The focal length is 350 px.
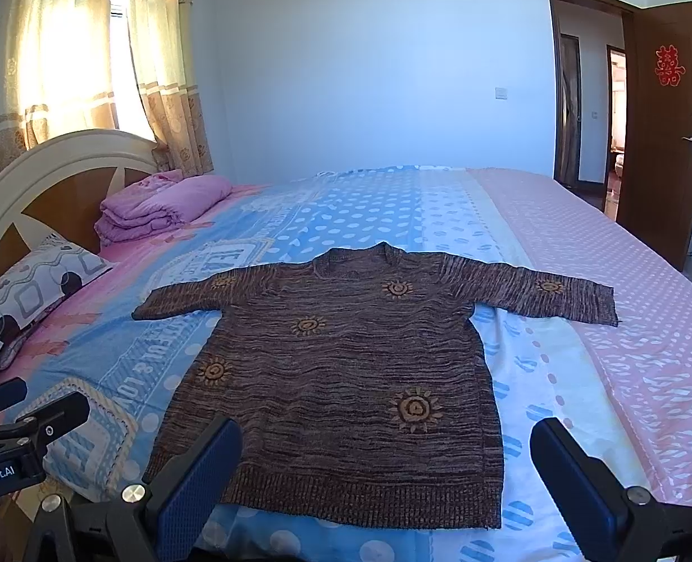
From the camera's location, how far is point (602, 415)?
28.2cm

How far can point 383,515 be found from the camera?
0.819 feet

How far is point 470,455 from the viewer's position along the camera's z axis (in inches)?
11.18

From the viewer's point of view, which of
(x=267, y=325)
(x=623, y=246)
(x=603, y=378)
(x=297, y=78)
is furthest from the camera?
(x=297, y=78)

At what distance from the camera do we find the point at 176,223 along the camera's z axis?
1203mm

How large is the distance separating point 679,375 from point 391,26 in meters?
2.539

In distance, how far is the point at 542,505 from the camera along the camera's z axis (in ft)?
0.726

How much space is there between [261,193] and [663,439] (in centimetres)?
151.1

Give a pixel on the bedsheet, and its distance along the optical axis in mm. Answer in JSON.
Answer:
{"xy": [635, 383], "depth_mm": 307}

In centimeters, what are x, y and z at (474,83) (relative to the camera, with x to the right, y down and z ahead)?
(84.4, -142.5, 202.3)

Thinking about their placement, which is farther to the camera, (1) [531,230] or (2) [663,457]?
(1) [531,230]

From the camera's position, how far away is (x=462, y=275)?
575 millimetres

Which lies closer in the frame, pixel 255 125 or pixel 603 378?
pixel 603 378

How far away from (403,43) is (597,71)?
2678 millimetres

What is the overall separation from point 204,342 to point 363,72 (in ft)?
7.468

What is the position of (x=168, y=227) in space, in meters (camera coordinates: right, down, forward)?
(-0.690, -0.223, 1.207)

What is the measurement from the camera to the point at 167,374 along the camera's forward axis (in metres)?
0.445

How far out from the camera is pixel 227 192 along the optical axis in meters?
1.582
